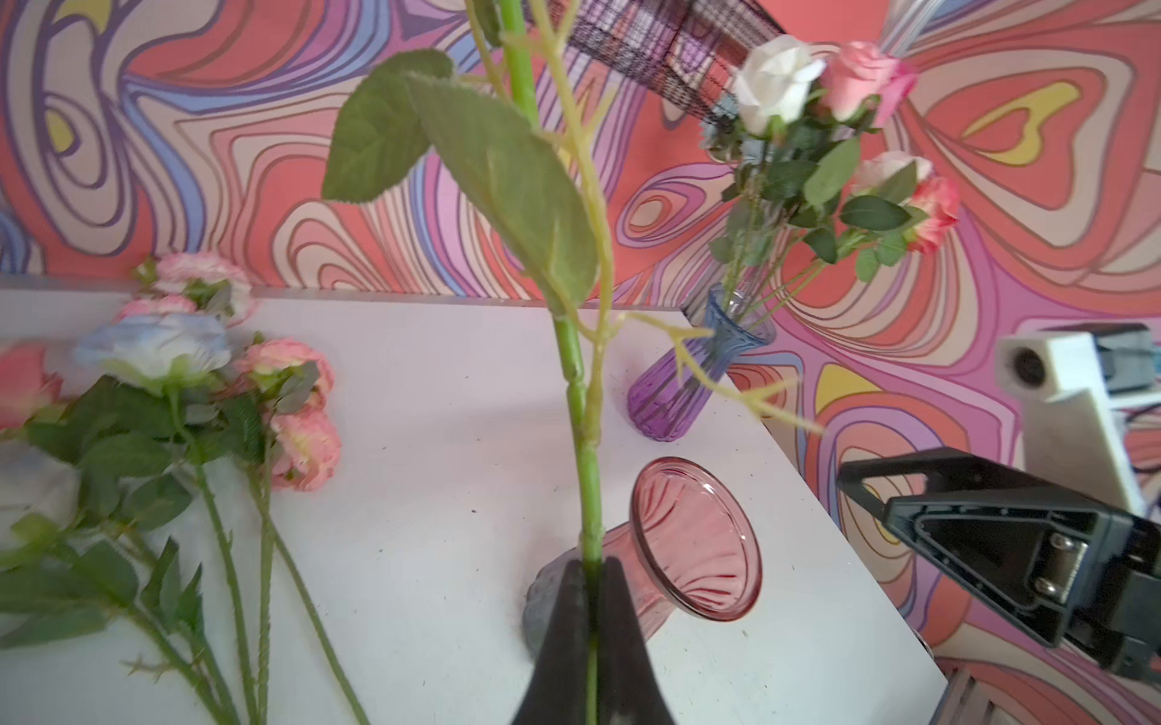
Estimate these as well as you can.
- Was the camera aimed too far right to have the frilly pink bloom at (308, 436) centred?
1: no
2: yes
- 2
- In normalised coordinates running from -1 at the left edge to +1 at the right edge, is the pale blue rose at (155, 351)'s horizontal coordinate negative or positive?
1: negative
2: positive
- 1
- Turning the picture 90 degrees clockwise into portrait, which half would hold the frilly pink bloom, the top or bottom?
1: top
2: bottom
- 1
